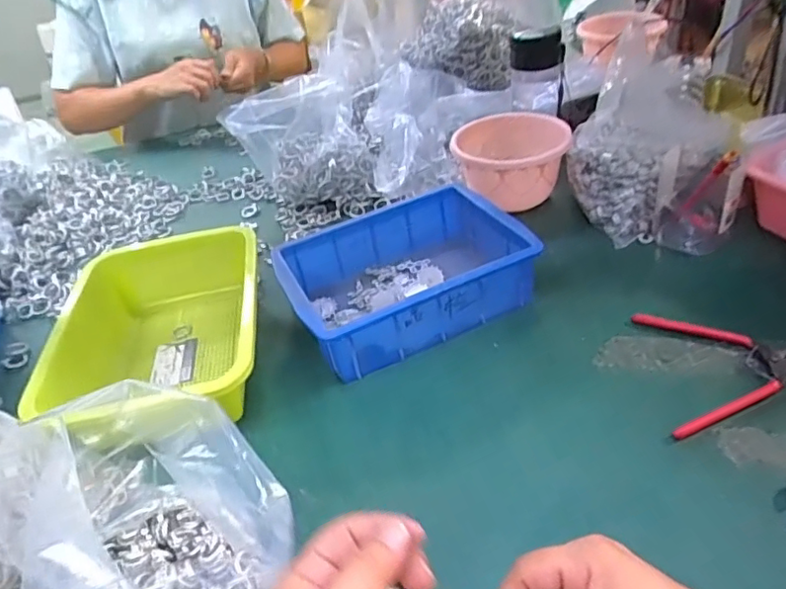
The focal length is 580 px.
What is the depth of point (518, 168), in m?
0.71
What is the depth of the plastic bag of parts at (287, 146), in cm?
80.3
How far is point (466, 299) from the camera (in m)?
0.58
